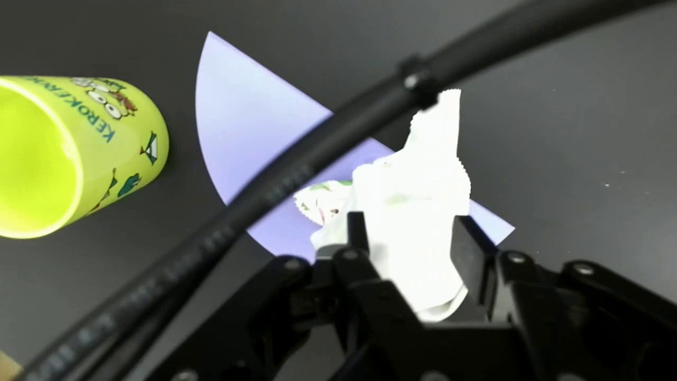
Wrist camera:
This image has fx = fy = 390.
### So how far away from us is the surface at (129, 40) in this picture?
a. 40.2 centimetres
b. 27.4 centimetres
b

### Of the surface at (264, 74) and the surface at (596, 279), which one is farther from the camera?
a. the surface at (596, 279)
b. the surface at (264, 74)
b

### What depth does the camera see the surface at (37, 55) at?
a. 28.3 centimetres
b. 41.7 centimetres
a

